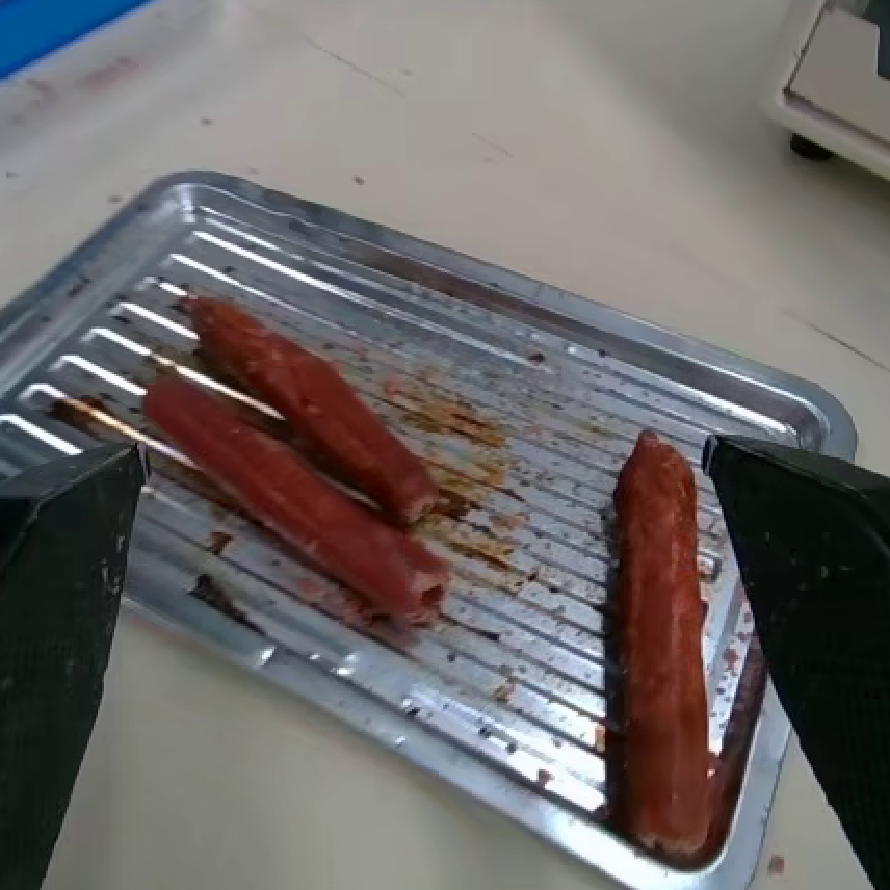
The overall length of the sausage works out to 0.096 m.
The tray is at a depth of 0.255 m.
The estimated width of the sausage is 0.017 m.
